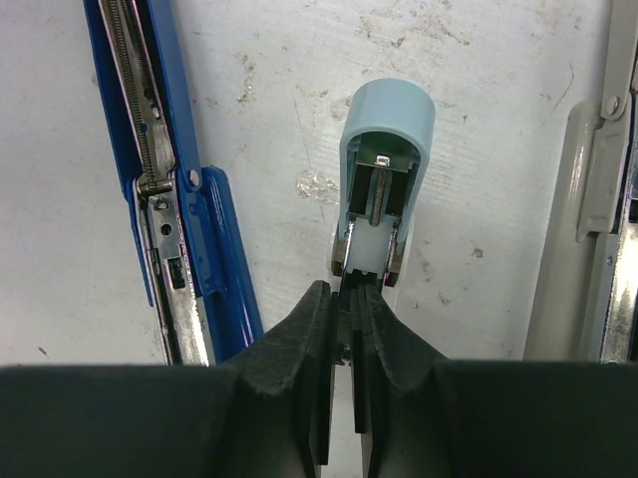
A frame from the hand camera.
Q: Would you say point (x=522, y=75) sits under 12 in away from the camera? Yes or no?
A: yes
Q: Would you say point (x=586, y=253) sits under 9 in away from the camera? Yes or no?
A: yes
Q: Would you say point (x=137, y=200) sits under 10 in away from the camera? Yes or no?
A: yes
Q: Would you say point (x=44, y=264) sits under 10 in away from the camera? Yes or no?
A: yes
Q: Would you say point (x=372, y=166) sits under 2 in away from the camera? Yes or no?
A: no
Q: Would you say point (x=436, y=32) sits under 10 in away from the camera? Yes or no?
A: yes
